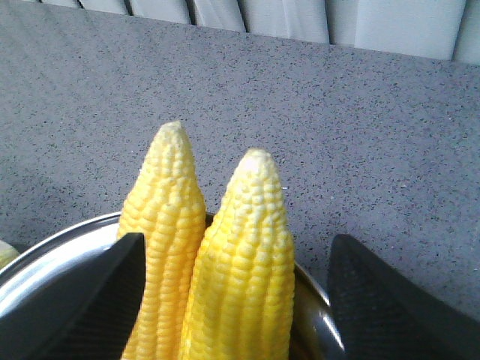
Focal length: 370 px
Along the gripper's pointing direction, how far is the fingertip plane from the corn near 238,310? The corn near 238,310: 0.6 cm.
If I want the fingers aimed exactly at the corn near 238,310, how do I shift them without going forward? Adjust 0.0 cm to the left and 2.6 cm down.
